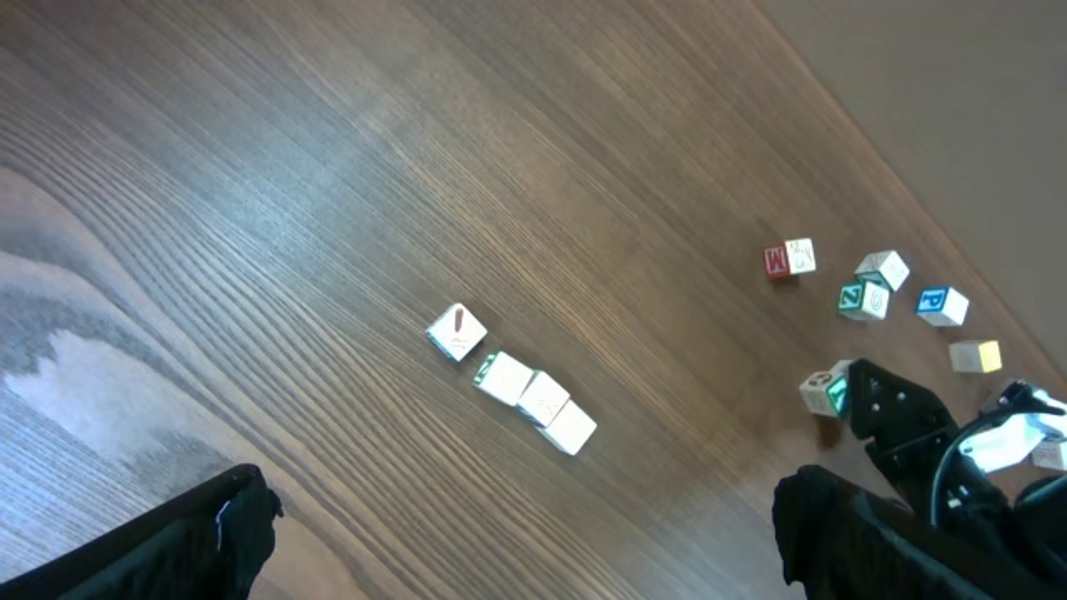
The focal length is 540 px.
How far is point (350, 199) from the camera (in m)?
0.395
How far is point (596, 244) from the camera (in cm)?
45.4
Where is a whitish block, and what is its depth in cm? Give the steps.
Location: (502, 380)
Opposite edges: (482, 365), (523, 390)
Span in pixels = √((523 − 482)² + (390 − 365)²) = 48 px
Real span ≈ 3.5 cm
Distance from the camera = focal length × real span ÷ span in pixels = 540 × 3.5 ÷ 48 = 39.4 cm
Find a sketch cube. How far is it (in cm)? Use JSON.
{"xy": [864, 297], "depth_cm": 50.7}
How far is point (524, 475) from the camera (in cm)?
41.9
